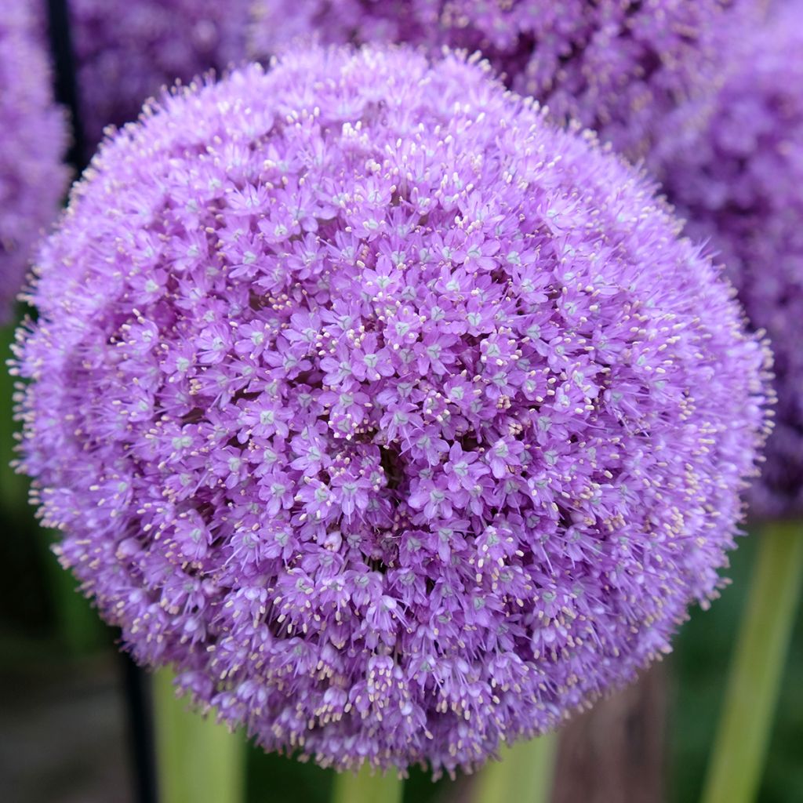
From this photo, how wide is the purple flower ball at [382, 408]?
Close to 137 mm.

